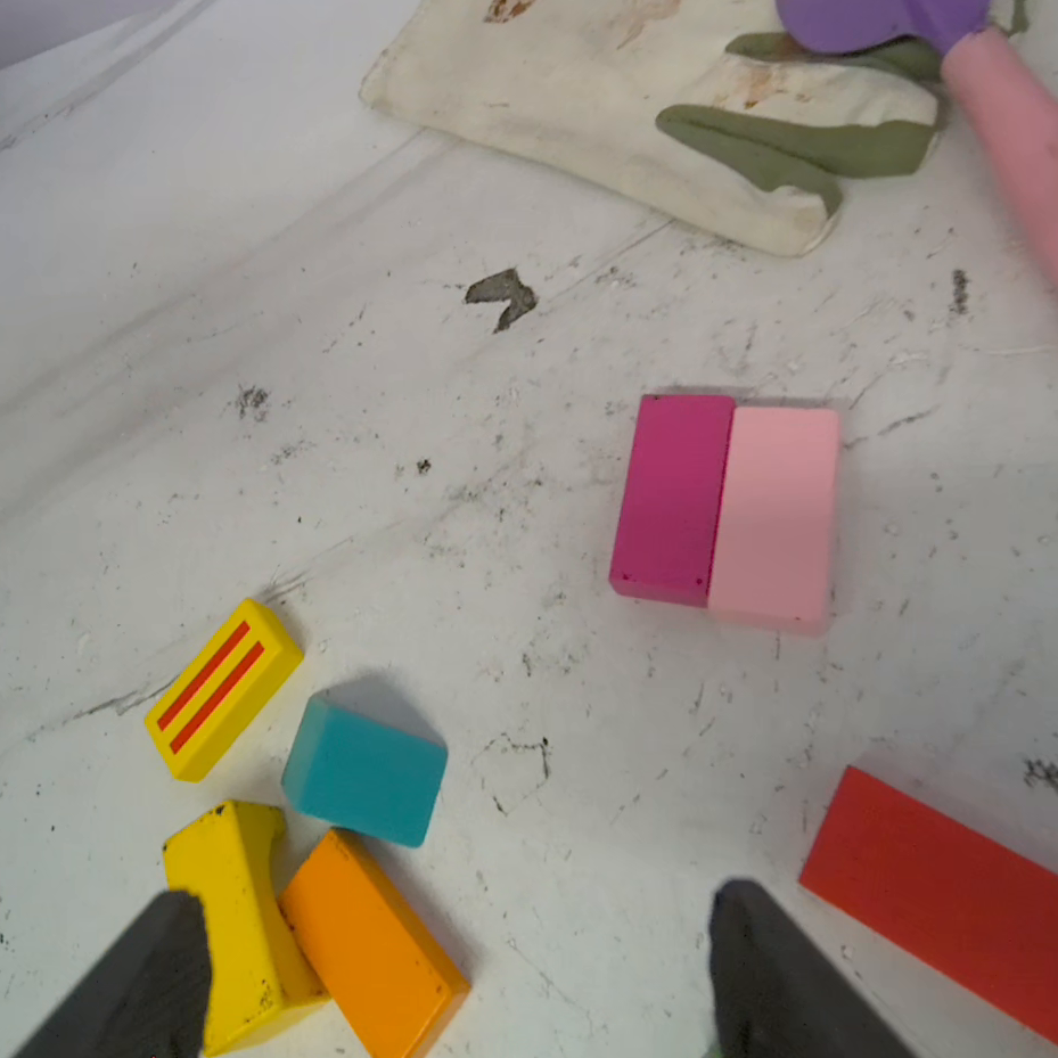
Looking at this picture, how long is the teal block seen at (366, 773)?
4.7 cm.
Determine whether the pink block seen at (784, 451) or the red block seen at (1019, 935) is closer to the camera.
The red block.
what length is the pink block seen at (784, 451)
6.1 cm.
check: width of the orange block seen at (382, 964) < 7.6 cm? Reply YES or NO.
YES.
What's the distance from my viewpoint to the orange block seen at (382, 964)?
21.6 cm.
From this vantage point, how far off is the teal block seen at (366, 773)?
23.7 cm.
